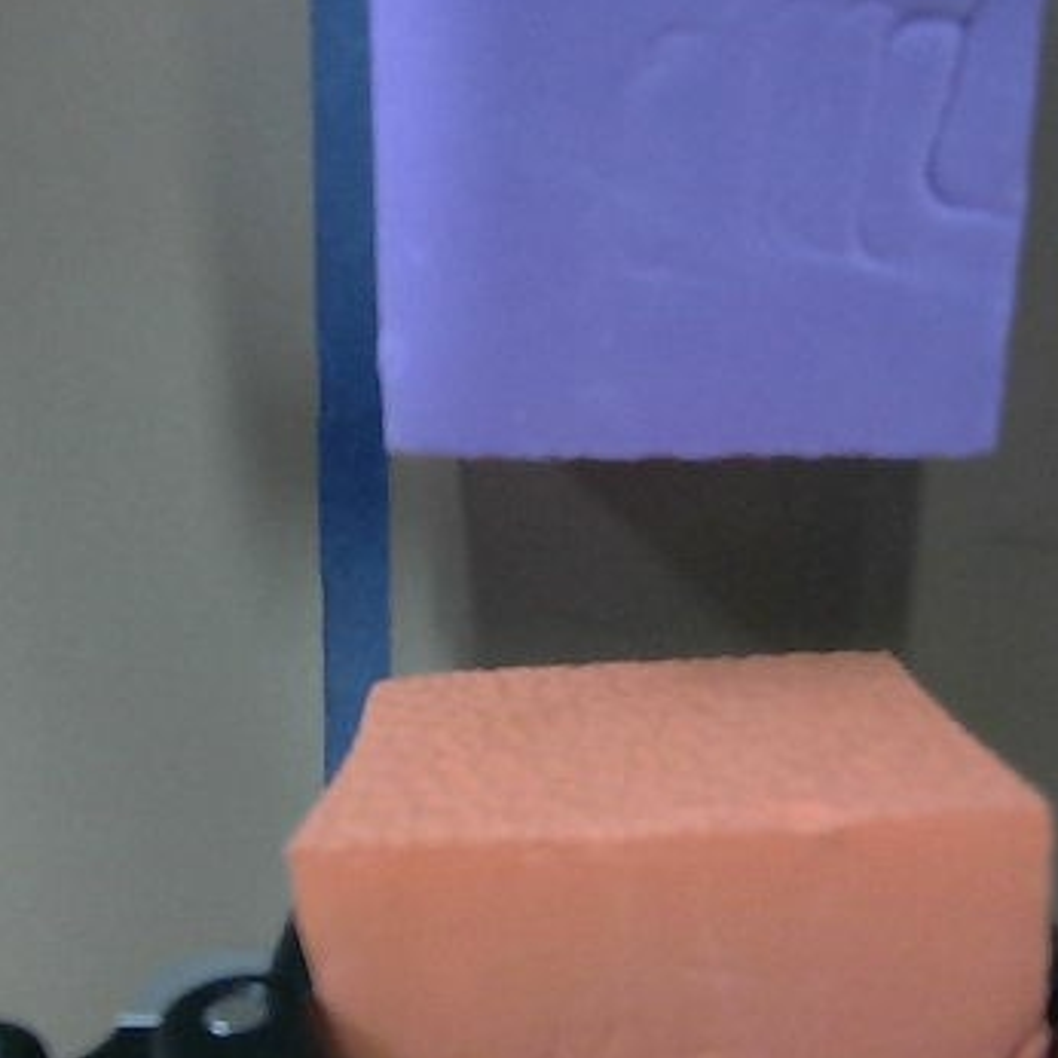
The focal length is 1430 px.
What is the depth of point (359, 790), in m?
0.124
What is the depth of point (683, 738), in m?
0.133
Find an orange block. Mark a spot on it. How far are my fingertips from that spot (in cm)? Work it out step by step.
Where the fingertips would meet: pixel (653, 868), depth ≈ 15.9 cm
Orange block: pixel (680, 940), depth ≈ 11.4 cm
Ahead = object depth − fingertip depth = 11.4 − 15.9 = -4.5 cm
Right of the fingertips ≈ -0.1 cm
Down from the fingertips ≈ -0.5 cm
Distance = √(ahead² + right² + down²) = √((-4.5)² + (-0.1)² + (-0.5)²) = 4.5 cm
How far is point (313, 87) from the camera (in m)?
0.177
